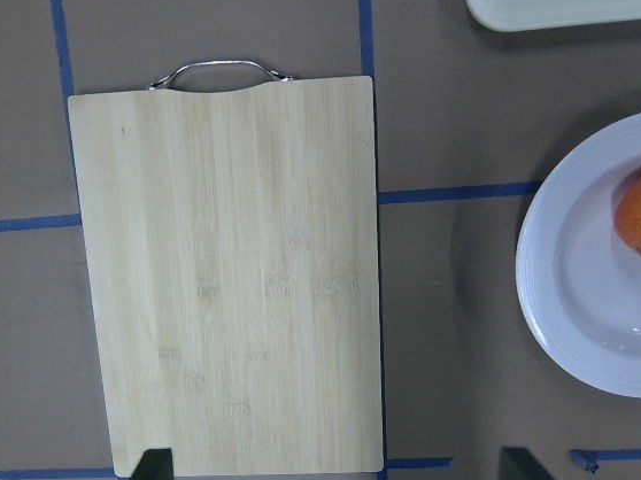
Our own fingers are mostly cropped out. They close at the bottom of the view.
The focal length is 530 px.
How far is the fingertip position from the orange? [cm] Answer in a sentence. The orange is located 33.6 cm from the end effector's fingertips.
